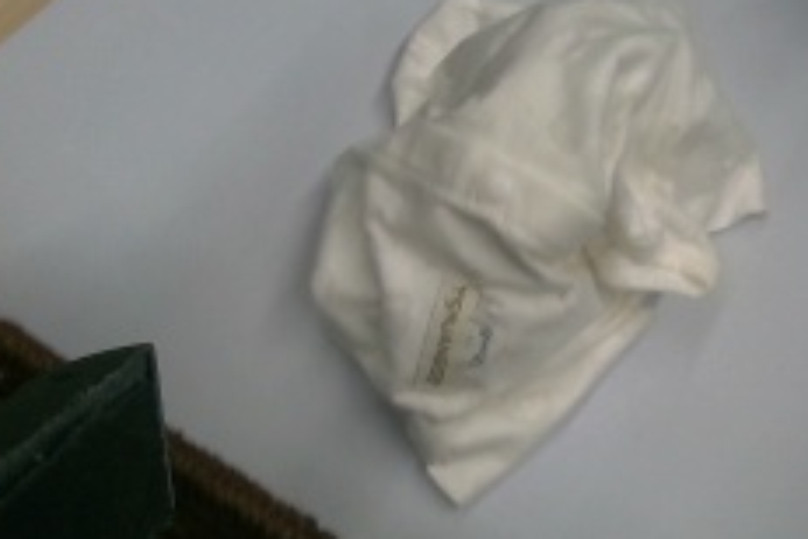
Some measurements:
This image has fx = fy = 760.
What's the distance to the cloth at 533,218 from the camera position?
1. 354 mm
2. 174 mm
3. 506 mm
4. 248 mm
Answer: 4
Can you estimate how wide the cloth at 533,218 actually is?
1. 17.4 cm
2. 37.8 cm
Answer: 1
